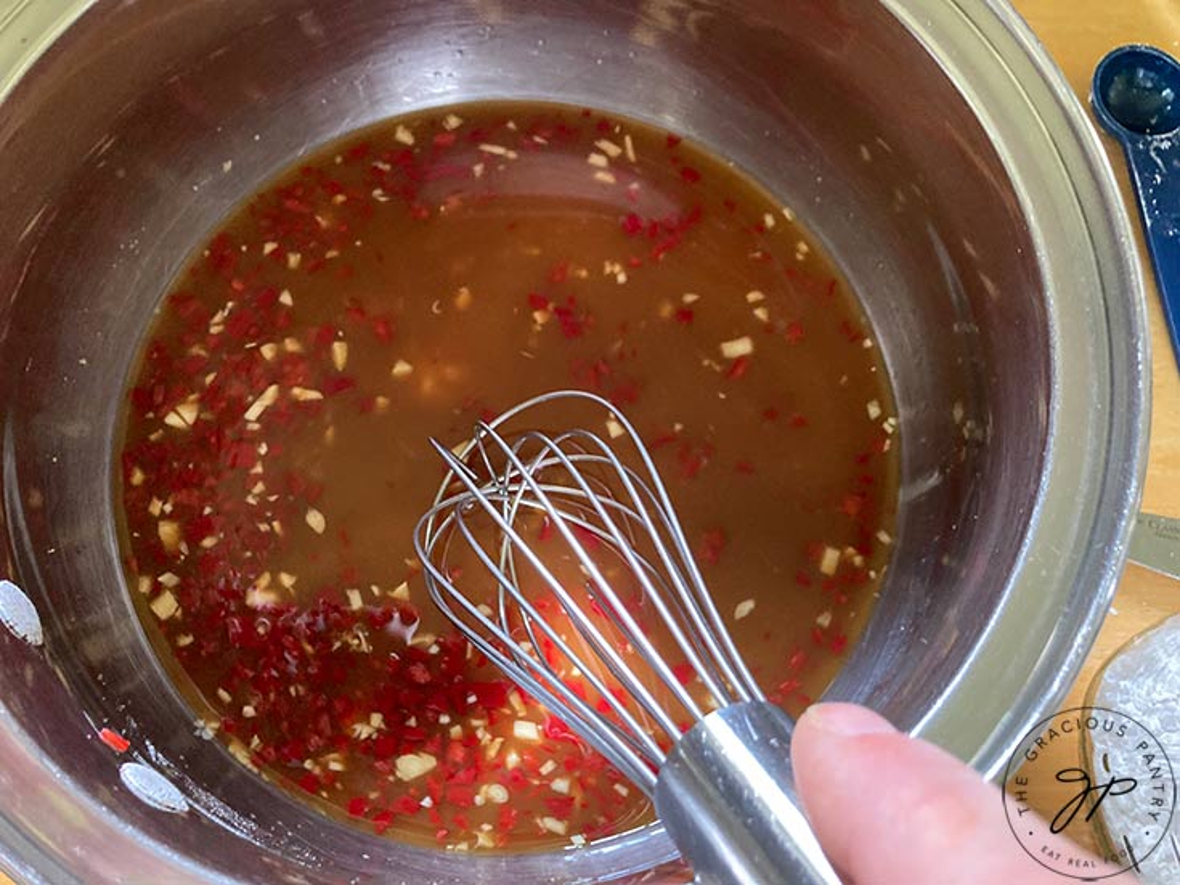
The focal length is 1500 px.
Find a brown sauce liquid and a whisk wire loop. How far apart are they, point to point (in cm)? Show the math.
Brown sauce liquid: pixel (437, 354), depth ≈ 33.4 cm
Whisk wire loop: pixel (598, 606), depth ≈ 32.2 cm
Offset in the image plane ≈ 6.5 cm
Depth offset = 33.4 - 32.2 = 1.2 cm
Distance = sqrt(offset in the image plane^2 + depth offset^2) = sqrt(6.5^2 + 1.2^2) = 6.6 cm
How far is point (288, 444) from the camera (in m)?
0.332
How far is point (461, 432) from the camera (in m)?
0.331
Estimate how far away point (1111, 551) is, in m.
0.251
